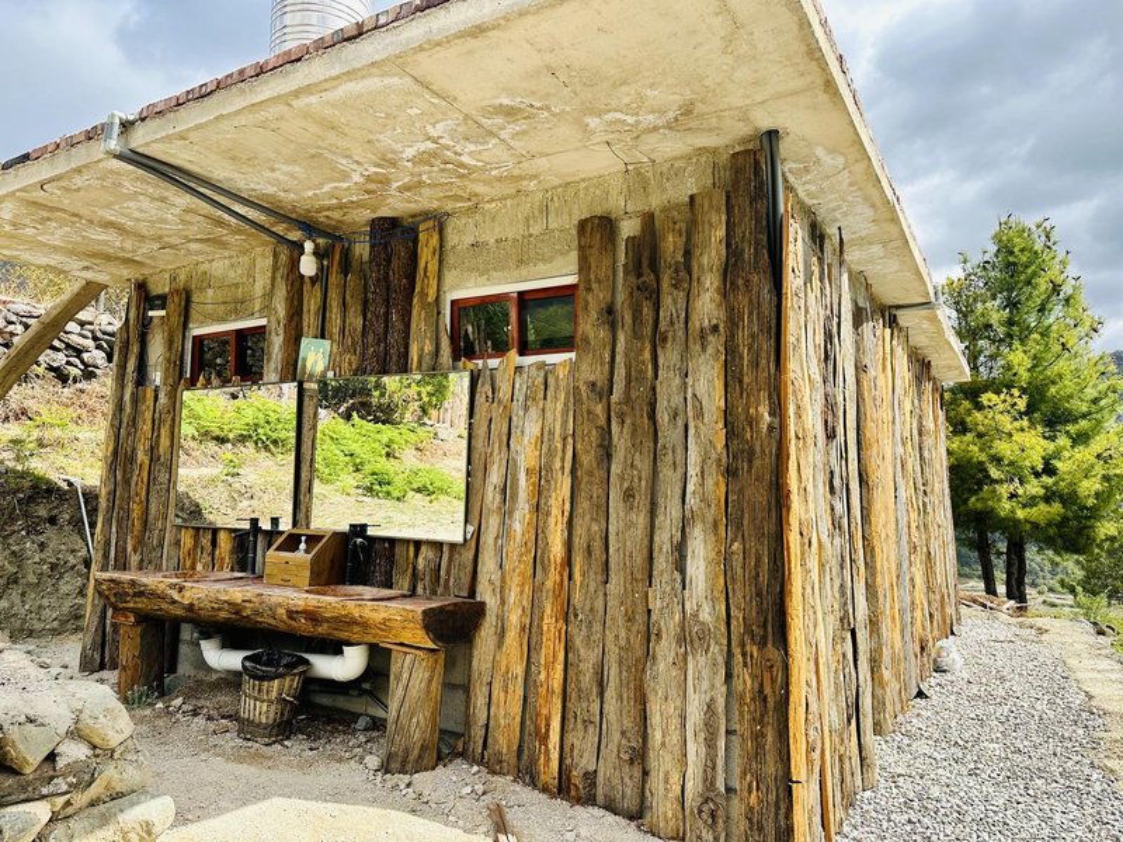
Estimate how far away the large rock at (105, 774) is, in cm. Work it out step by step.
Opposite edges: (55, 817), (143, 756)
Real size ≈ 38.9 cm
Size in the image = √((143 − 55)² + (817 − 756)²) = 107 px
Focal length ≈ 750 px
Depth = focal length × real size / size in the image = 750 × 38.9 / 107 = 272.7 cm
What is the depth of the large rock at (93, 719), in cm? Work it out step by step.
Opposite edges: (60, 685), (133, 735)
Real size ≈ 31.7 cm
Size in the image = √((133 − 60)² + (735 − 685)²) = 88 px
Depth = focal length × real size / size in the image = 750 × 31.7 / 88 = 270.2 cm
